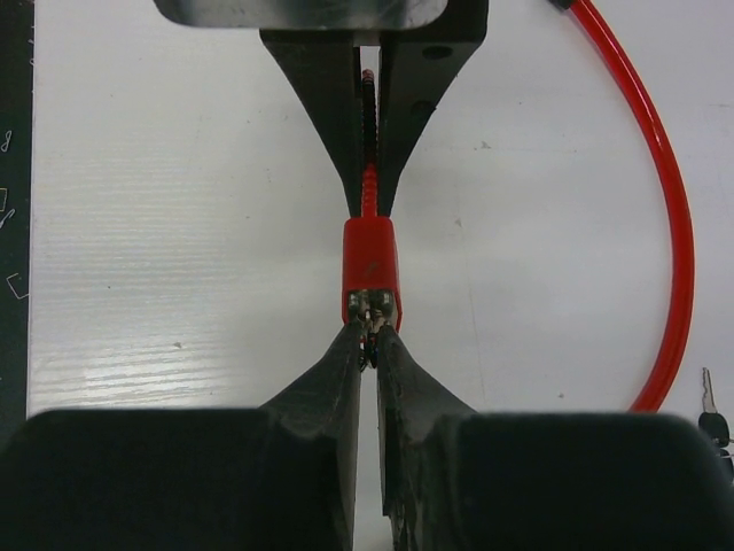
I need the approach-axis distance from the fingertips to the key located at (x=712, y=421).
Answer: 4.3 cm
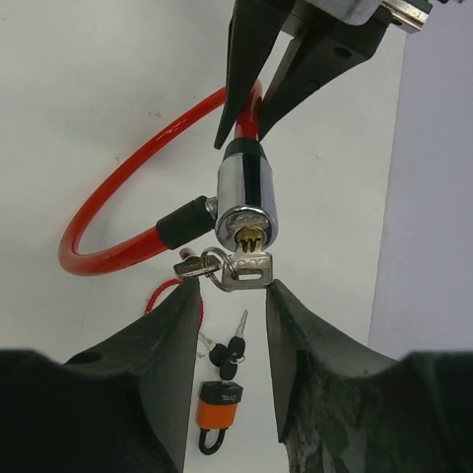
I need the approach-axis distance from the fingertips to the chrome cylinder.
Answer: 2.4 cm
